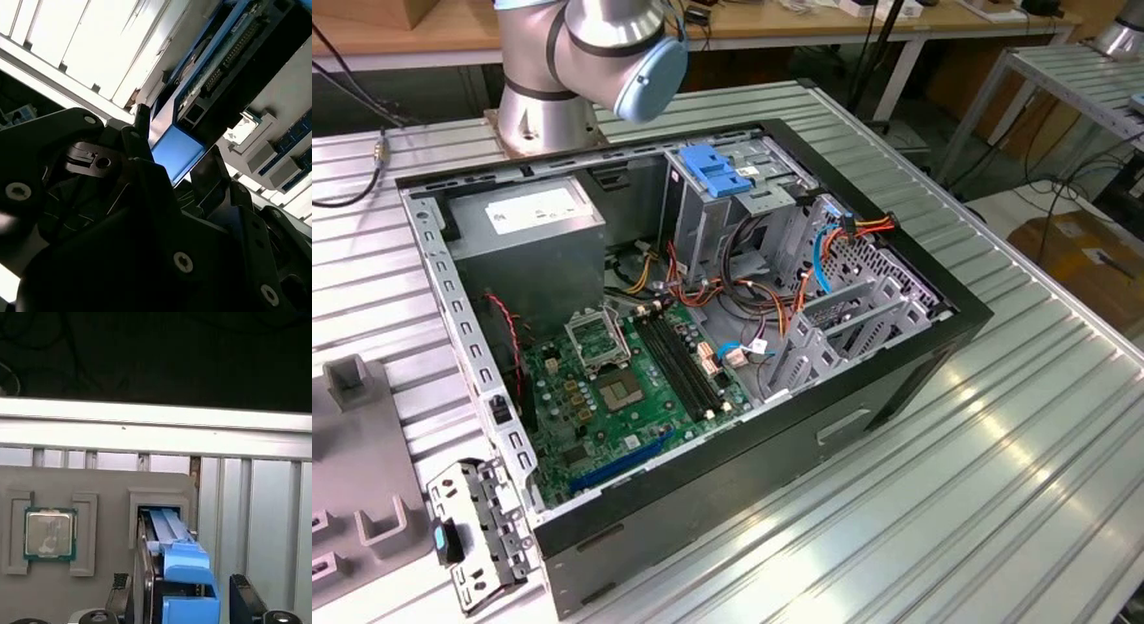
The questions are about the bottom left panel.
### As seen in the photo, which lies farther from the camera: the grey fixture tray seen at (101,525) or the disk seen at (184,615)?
the grey fixture tray

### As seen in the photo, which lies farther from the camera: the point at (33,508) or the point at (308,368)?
the point at (308,368)

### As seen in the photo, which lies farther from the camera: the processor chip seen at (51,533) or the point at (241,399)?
the point at (241,399)

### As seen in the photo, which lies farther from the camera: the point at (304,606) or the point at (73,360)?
the point at (73,360)

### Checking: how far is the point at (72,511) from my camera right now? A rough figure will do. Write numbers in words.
two hundred seventy-two millimetres

